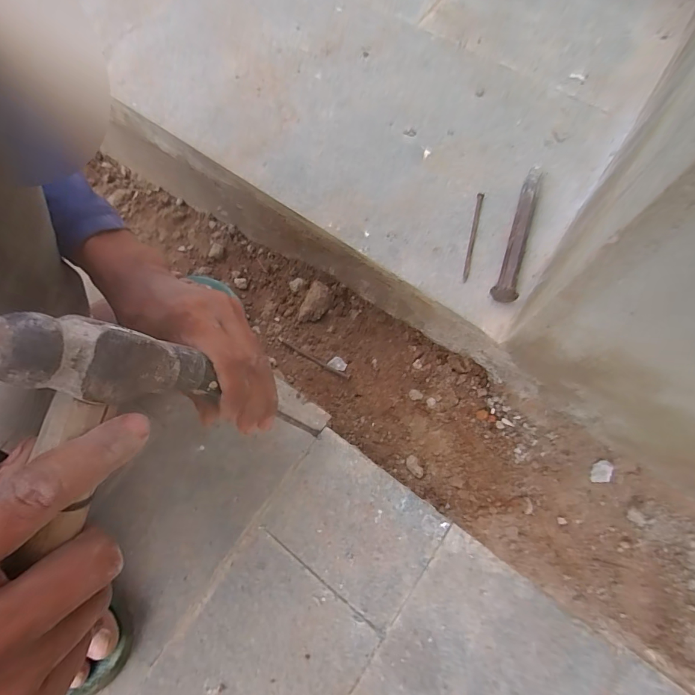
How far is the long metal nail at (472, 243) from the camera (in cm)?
39.0
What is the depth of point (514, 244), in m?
0.37
